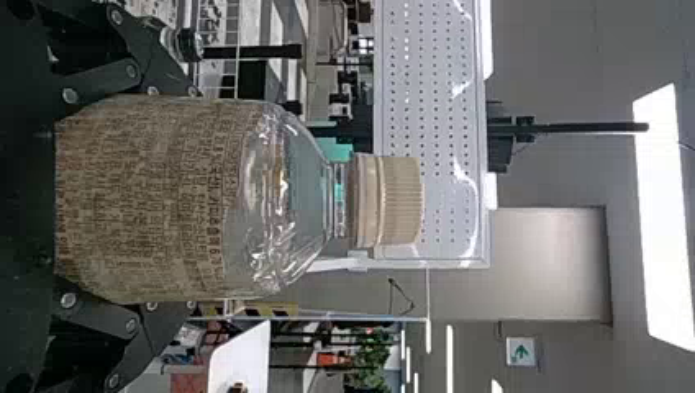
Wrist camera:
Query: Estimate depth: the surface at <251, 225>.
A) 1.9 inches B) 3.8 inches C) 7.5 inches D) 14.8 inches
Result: B
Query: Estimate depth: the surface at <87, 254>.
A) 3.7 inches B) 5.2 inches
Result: A
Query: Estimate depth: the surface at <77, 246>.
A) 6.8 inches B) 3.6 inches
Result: B
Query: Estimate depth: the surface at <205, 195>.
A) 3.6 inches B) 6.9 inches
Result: A
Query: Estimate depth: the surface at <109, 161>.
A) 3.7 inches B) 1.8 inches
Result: A
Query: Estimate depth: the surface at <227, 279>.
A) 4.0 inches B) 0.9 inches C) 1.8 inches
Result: A
